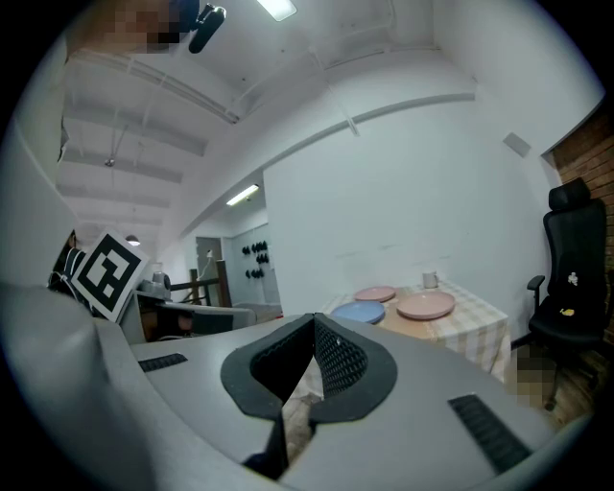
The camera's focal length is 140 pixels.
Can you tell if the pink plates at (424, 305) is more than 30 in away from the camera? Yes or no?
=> no
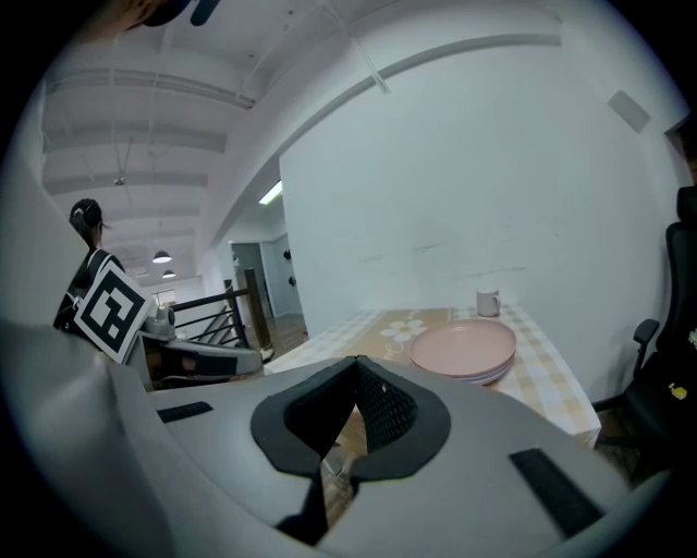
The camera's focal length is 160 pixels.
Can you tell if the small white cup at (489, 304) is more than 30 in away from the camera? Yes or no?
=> no
